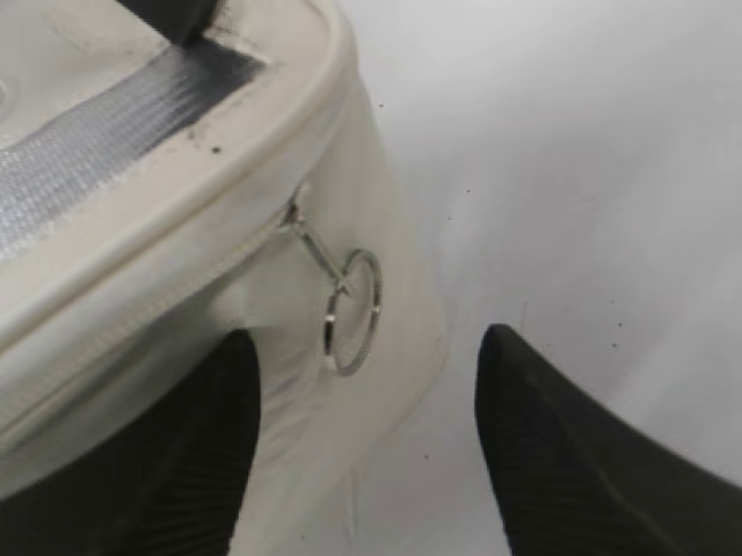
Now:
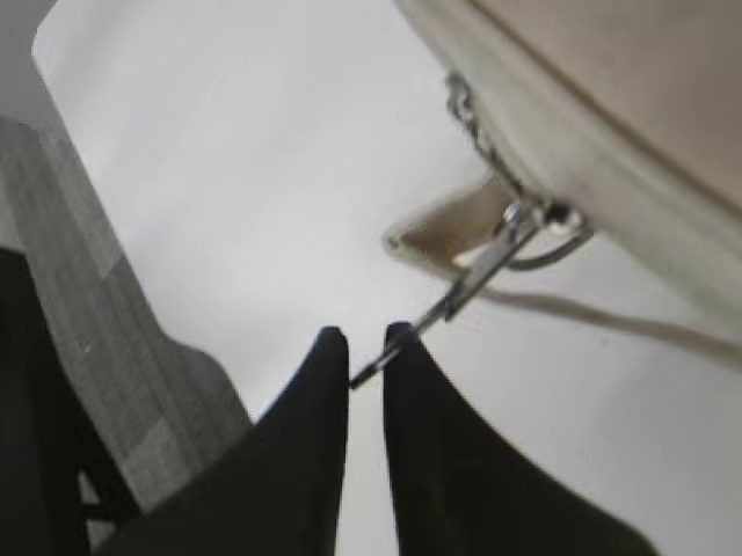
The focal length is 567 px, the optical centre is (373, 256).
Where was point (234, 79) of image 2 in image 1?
out of view
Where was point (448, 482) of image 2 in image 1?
on the gripper
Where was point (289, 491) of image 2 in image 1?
on the gripper
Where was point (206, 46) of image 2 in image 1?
out of view
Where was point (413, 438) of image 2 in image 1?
on the gripper
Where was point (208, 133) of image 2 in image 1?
out of view
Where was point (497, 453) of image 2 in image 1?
on the gripper
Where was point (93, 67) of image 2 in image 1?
out of view
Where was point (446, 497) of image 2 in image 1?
on the gripper
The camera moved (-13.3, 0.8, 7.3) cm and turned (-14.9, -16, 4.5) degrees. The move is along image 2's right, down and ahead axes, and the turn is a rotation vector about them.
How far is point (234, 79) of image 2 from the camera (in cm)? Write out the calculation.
Same point in image 1: out of view, so can't triangulate
Depth ≈ 28.5 cm
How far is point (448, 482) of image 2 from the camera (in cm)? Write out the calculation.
Same point in image 1: it moves with the camera, so can't triangulate
Depth ≈ 6.8 cm
